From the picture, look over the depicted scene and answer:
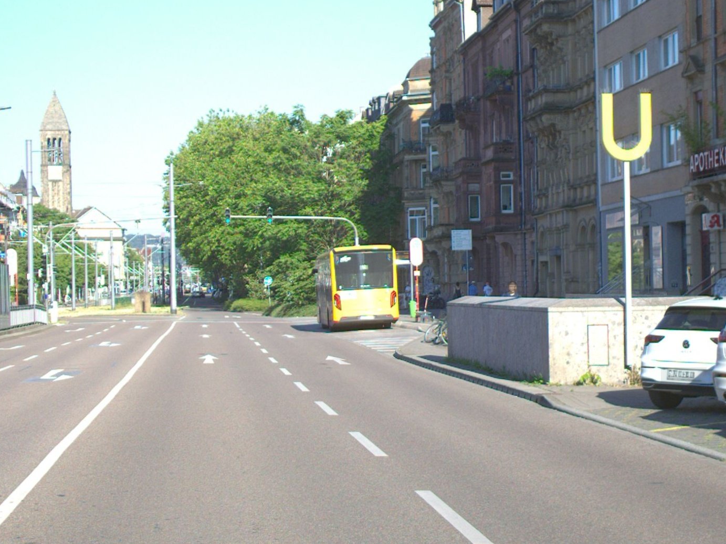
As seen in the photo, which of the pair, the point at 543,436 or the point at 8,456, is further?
the point at 543,436

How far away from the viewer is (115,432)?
1943cm

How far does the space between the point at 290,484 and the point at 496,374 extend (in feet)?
57.3

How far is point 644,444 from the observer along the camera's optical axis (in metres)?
18.3

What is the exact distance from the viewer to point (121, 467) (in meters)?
15.4

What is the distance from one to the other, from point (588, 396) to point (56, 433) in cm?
838

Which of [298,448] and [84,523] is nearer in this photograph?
[84,523]

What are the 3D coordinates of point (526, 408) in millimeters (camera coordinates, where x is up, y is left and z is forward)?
(-1820, -2205, 24193)

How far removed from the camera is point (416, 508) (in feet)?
41.6

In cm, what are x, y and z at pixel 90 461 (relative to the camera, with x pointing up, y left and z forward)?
(-168, 243, 1601)

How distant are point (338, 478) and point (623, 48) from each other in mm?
59463

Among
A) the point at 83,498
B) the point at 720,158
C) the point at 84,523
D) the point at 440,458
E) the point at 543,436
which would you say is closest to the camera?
the point at 84,523

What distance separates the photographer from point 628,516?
1225 cm

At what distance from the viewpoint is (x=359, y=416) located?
22313 millimetres

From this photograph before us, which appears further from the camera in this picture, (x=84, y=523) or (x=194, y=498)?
(x=194, y=498)

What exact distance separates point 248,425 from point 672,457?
559 cm

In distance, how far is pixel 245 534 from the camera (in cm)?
1121

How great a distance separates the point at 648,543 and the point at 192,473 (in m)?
5.13

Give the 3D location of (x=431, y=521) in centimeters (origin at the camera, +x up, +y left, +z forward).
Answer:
(-164, -45, 1190)

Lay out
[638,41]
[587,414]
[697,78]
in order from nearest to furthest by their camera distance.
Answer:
[587,414] → [697,78] → [638,41]

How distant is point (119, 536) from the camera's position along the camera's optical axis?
1127cm

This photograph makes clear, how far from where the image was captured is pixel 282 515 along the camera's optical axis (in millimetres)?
12247

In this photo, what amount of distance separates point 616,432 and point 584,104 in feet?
196
